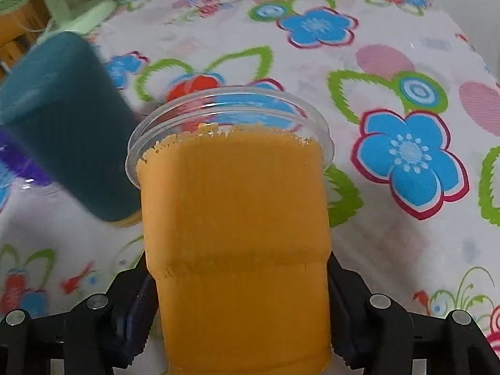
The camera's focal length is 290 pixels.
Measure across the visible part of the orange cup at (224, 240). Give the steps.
True size ~ 5.6 cm
Edge pixels: (144, 240), (329, 240)
Size in pixels = 329 - 144 = 185 px
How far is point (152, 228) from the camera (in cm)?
8.3
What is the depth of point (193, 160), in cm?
7.9
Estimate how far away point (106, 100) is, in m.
0.123
